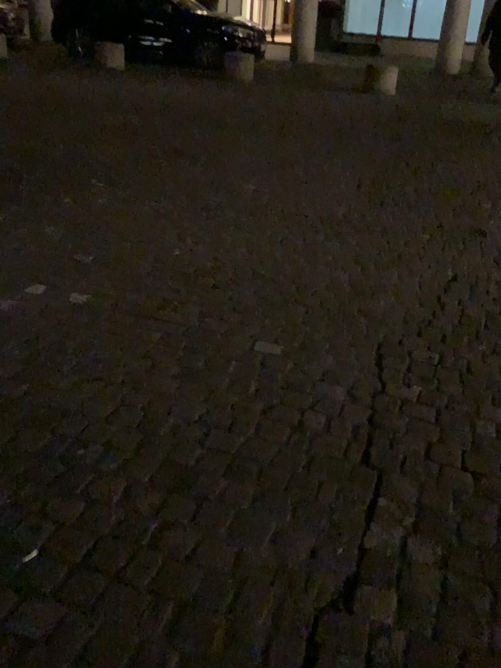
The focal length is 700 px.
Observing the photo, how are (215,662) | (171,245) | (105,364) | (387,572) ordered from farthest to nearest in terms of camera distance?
(171,245) > (105,364) > (387,572) > (215,662)

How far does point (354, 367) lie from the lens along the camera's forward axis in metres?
2.57

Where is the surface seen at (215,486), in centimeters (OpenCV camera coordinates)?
(-9, 41, 191)

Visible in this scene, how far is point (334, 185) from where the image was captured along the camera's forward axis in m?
4.93

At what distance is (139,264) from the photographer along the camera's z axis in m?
3.35

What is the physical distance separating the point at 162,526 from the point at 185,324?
1.16 m

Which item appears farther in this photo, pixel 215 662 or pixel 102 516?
pixel 102 516

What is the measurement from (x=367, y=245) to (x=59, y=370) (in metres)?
2.05

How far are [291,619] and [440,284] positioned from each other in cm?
221

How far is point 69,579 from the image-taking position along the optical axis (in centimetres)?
158

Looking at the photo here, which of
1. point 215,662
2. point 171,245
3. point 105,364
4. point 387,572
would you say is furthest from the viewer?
point 171,245

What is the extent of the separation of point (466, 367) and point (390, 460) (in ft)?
2.40

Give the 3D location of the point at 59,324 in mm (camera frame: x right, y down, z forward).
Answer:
(-733, -37, 2706)

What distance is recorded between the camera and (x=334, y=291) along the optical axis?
3220 mm

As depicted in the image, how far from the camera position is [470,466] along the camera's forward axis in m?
2.07

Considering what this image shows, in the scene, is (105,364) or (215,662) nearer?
(215,662)

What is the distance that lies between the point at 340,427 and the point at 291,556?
595mm

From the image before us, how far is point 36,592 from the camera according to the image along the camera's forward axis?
5.06ft

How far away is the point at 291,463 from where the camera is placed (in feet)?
6.65

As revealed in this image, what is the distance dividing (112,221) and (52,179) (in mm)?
969

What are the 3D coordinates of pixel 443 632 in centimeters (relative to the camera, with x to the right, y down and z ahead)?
(41, 63, 153)

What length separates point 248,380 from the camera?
7.96ft
